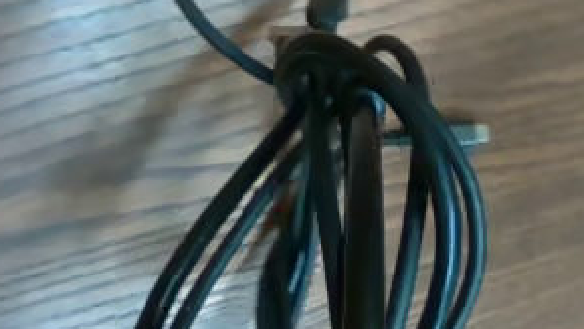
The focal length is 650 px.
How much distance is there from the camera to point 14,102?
0.669 feet

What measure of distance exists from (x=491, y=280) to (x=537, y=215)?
0.038 metres

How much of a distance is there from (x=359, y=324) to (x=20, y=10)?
0.160 m

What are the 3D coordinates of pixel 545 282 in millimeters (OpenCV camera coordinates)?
(127, 59, 310)

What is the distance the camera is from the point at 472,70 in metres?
0.265

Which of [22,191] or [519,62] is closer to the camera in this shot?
[22,191]

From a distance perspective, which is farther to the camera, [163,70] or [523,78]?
[523,78]

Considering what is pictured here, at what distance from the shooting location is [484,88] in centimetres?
26.9

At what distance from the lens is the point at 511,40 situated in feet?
0.884

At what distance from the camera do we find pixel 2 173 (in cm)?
20.7

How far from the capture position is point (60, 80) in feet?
0.681

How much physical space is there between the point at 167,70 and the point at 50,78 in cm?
3.5

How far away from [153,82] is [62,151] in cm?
3.6

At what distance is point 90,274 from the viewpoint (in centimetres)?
22.4

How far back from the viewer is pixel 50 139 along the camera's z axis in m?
0.210

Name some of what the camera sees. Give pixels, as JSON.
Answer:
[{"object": "coil", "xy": [353, 197]}]

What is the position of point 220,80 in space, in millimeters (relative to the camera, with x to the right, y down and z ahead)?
(-24, -29, 226)

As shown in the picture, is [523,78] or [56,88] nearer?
[56,88]
